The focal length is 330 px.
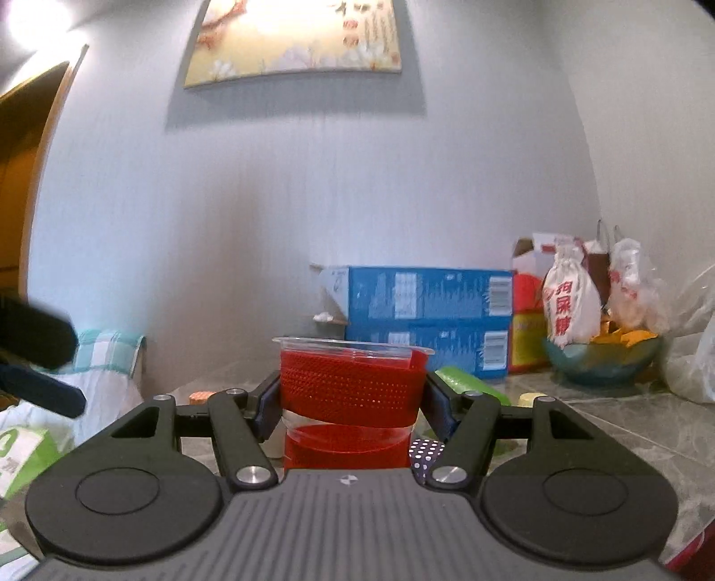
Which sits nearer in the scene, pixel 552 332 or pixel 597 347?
pixel 597 347

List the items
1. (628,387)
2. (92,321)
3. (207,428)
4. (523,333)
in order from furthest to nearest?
(92,321)
(523,333)
(628,387)
(207,428)

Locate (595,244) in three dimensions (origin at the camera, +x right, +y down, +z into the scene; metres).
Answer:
(0.683, -0.153, 0.761)

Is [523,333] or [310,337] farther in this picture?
[310,337]

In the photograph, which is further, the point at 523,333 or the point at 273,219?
the point at 273,219

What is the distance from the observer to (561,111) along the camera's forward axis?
878 millimetres

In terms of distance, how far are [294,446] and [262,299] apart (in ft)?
2.444

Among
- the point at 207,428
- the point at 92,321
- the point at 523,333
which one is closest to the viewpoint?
the point at 207,428

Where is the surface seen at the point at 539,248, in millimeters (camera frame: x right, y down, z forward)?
(464, -126, 743)

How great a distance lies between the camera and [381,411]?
0.111m

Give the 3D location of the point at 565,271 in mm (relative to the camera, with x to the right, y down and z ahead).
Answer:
(377, -49, 511)

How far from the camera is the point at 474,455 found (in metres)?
0.063

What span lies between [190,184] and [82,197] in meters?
0.452

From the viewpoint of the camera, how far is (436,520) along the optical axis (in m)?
0.044

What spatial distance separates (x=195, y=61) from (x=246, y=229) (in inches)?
25.48

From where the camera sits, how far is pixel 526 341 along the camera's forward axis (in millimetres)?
601

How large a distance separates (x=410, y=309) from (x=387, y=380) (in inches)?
18.62

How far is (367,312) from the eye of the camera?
0.574m

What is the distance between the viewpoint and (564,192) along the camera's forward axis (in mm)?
874

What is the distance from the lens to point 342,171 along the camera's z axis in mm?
844

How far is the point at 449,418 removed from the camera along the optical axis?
95mm

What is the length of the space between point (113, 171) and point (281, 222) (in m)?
0.621

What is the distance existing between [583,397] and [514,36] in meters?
1.284
